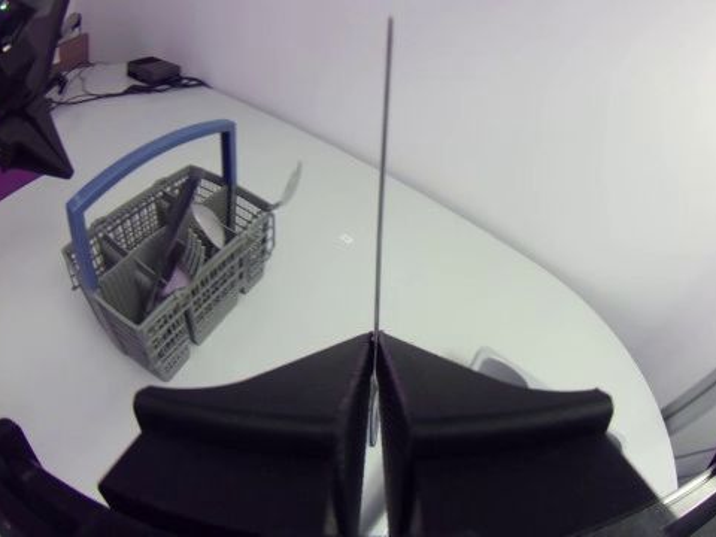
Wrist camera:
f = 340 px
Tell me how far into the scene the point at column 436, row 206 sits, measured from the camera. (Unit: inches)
Somewhere near 28.6 inches.

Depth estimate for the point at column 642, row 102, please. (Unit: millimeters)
That's 402 millimeters.

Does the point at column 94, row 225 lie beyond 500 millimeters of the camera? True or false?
False.

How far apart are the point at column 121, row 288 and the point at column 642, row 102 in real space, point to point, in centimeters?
It's about 83.6 centimeters.

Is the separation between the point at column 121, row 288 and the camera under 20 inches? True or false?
True.

